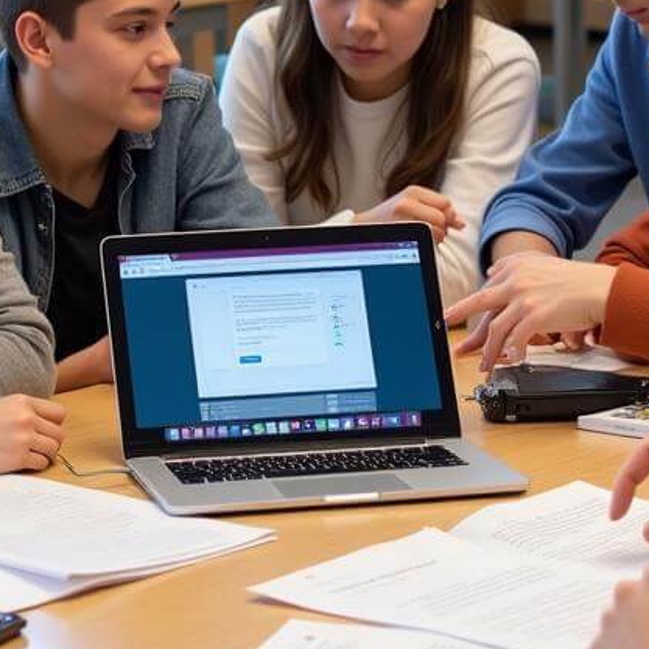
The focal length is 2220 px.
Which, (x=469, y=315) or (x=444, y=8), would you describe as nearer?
(x=469, y=315)

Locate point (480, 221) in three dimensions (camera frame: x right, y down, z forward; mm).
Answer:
(199, -132, 2841)

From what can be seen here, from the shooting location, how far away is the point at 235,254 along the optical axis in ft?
6.37

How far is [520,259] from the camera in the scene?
7.21 feet

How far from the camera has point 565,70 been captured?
19.6 feet

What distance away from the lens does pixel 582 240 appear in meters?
2.72

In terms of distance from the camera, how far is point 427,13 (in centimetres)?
282

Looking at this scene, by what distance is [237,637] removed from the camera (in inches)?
59.3

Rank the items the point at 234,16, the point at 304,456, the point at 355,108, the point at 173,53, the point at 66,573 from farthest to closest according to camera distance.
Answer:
the point at 234,16, the point at 355,108, the point at 173,53, the point at 304,456, the point at 66,573

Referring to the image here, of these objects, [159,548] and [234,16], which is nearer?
[159,548]

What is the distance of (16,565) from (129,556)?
8 cm

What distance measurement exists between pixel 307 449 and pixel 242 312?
132 millimetres

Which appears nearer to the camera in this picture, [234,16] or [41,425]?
[41,425]

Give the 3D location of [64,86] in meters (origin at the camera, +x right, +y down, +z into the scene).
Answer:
(-0.29, -0.26, 2.45)

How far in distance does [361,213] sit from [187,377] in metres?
0.90

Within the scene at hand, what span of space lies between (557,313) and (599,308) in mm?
40

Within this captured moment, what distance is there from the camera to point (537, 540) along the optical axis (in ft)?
5.56

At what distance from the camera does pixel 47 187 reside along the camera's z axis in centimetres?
245

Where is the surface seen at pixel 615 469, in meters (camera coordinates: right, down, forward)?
(0.25, 0.12, 1.89)

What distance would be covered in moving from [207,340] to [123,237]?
4.6 inches

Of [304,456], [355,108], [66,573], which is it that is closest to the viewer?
[66,573]

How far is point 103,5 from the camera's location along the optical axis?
243 centimetres

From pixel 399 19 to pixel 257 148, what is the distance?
0.29m
